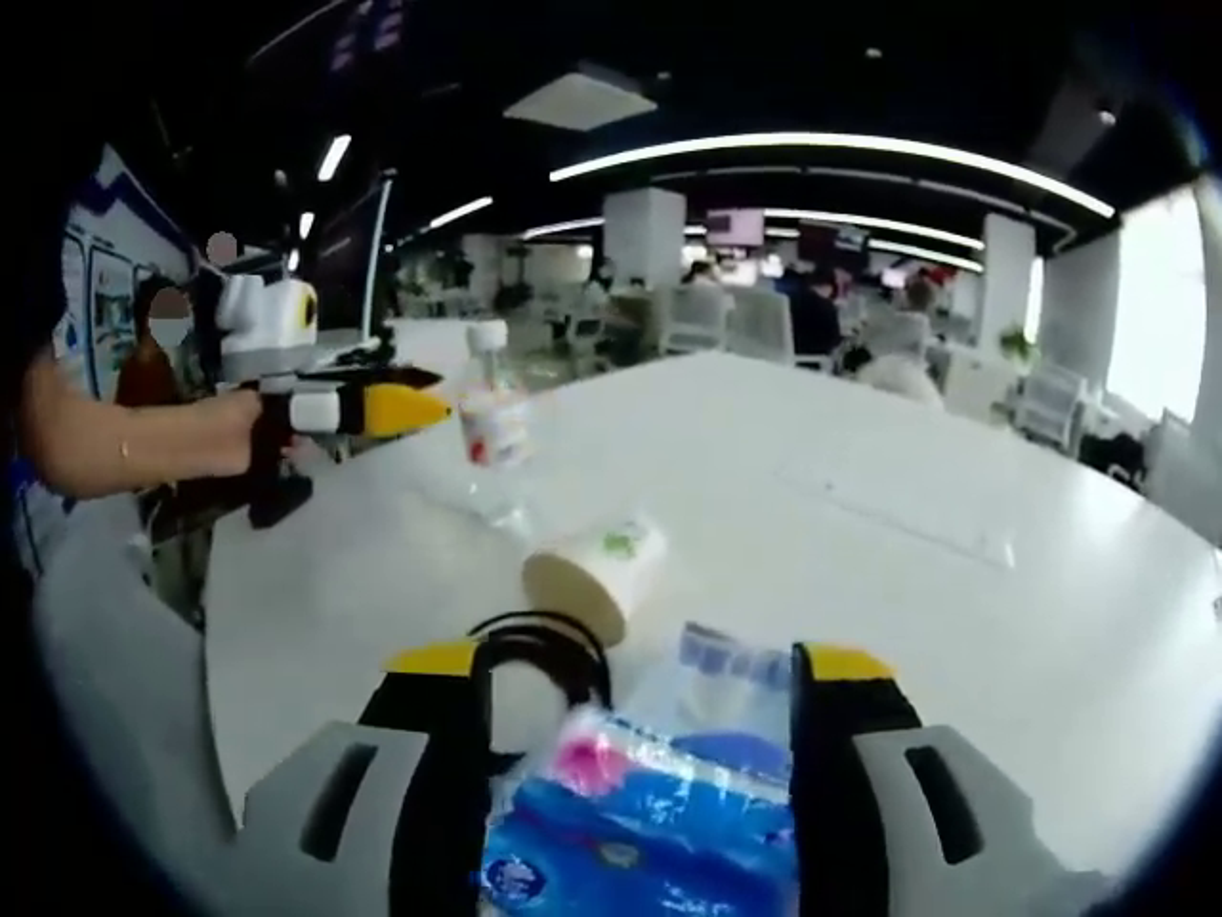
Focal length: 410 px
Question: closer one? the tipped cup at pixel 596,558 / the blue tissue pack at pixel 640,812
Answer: It looks like the blue tissue pack is nearer.

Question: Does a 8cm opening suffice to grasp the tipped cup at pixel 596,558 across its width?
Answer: yes

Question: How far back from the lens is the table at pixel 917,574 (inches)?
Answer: It's roughly 11.1in from the lens.

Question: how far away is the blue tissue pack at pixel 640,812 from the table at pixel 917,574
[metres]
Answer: I get 0.300m.

